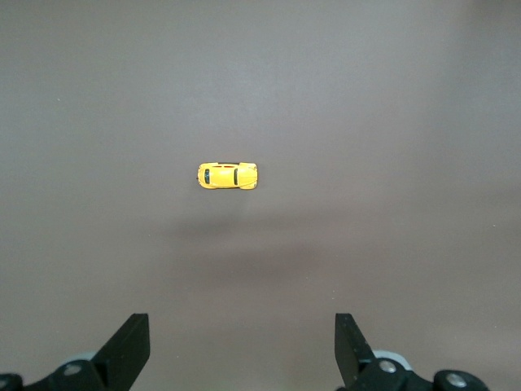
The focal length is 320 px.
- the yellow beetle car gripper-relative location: 74 millimetres to the left, 69 millimetres up, 388 millimetres forward.
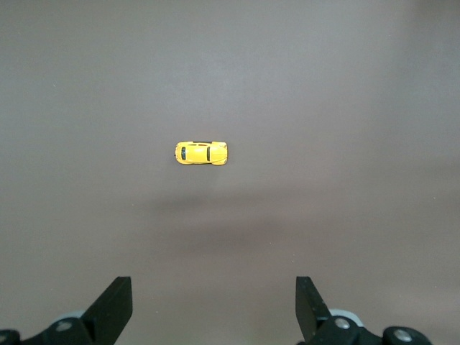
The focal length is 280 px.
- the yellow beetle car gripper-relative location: 72 millimetres to the left, 73 millimetres up, 394 millimetres forward.
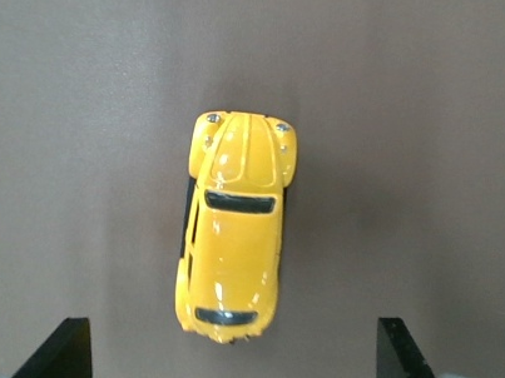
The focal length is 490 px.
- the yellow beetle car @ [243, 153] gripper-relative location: 1 millimetre to the right, 54 millimetres up, 44 millimetres forward.
